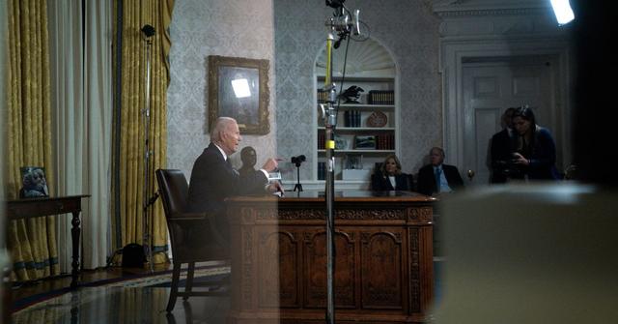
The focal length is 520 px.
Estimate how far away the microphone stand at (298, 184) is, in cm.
608.4
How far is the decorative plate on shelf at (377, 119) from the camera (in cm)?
655.5
